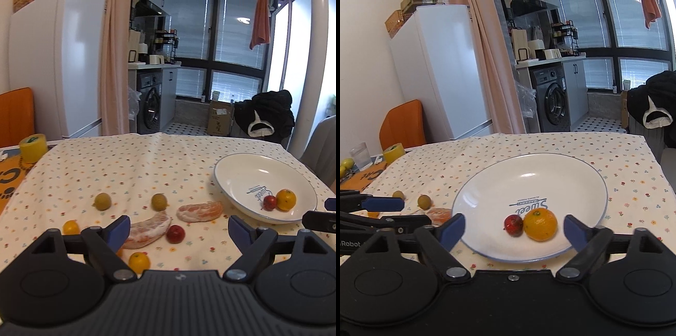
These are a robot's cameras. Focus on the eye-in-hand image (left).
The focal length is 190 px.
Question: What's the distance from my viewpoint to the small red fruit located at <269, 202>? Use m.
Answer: 0.283 metres

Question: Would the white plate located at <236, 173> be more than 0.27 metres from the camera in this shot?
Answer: yes

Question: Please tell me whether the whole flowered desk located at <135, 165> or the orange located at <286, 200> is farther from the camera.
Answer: the whole flowered desk

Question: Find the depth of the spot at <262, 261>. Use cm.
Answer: 6.6 centimetres

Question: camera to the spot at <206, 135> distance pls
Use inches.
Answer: 99.3 inches

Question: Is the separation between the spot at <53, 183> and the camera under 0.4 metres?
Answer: yes

